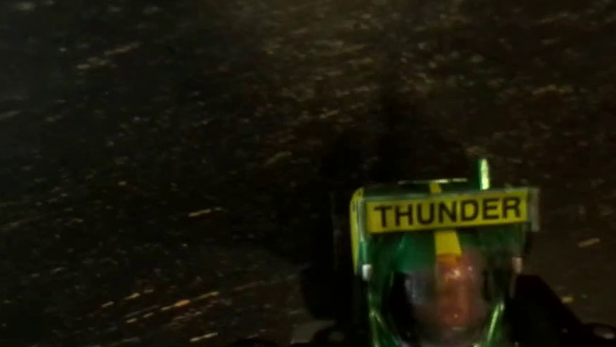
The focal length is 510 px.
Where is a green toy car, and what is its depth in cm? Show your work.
Position in the image: (438, 230)
Edges: (357, 286), (512, 282)
Apparent size = sqrt((512 - 357)**2 + (286 - 282)**2) = 155 px
Actual size ~ 4.8 cm
Distance = focal length * actual size / apparent size = 510 * 4.8 / 155 = 15.8 cm
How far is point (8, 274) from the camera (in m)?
0.19
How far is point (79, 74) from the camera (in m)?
0.18
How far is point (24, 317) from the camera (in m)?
0.19
